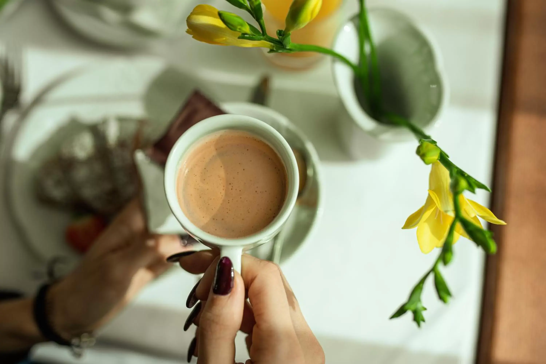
Question: I'd like to know the width of the white vase seen at <398, 82>. Answer in centimetres. Round it. Say it as you would aloud.
Answer: Nine centimetres.

Question: Measured side to side, is the white ceramic mug seen at <256, 130> larger than 20 centimetres? (Y/N)
Answer: N.

Question: Which is further off, the black bracelet seen at <44, 317> or the white ceramic mug seen at <256, 130>?
Answer: The black bracelet.

Question: how far away is the white vase seen at <398, 82> from the camera in this shot
Answer in centimetres. Round it. Say it as you would aloud.
Answer: Fifty centimetres.

